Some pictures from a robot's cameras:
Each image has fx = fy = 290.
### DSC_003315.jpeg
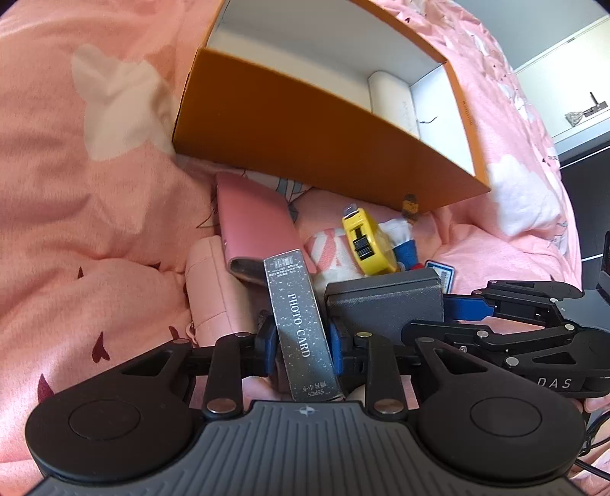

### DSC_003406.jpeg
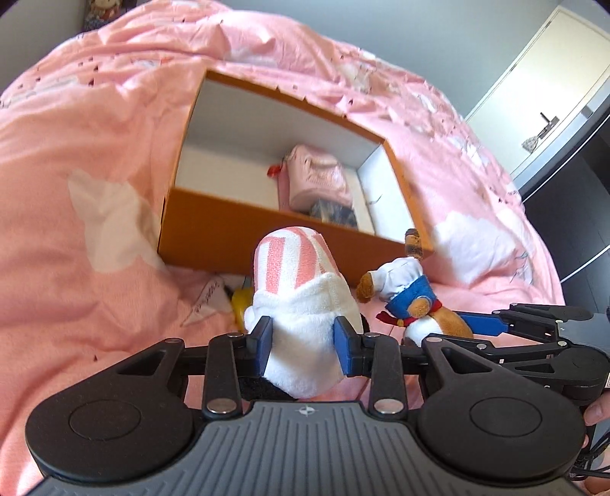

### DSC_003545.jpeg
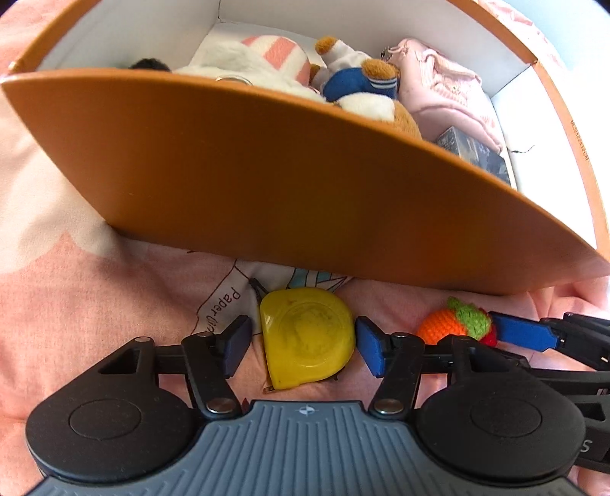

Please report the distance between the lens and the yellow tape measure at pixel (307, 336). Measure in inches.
5.4 inches

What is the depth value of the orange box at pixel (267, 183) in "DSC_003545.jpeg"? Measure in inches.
2.7 inches

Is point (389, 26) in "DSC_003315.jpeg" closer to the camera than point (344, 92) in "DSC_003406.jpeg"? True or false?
True

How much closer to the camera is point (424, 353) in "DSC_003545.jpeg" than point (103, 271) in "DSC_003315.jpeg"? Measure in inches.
1.5 inches

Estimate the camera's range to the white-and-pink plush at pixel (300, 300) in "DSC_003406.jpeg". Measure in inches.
5.8 inches

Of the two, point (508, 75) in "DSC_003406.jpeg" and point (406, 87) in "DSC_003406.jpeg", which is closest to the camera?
Point (406, 87) in "DSC_003406.jpeg"

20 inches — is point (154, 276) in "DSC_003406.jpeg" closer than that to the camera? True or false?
True

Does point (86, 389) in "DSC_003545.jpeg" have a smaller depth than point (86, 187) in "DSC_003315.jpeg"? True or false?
True

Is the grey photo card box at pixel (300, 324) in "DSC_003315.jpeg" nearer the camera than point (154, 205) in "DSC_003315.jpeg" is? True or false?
True

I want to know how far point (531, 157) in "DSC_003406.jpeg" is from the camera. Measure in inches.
63.1 inches

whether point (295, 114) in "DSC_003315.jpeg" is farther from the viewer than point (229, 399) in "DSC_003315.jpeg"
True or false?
True

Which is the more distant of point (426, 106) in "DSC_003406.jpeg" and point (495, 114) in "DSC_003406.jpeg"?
Point (495, 114) in "DSC_003406.jpeg"

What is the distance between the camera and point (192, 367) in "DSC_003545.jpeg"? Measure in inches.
3.0 inches

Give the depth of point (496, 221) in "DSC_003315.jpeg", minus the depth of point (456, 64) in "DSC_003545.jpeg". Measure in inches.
6.2 inches

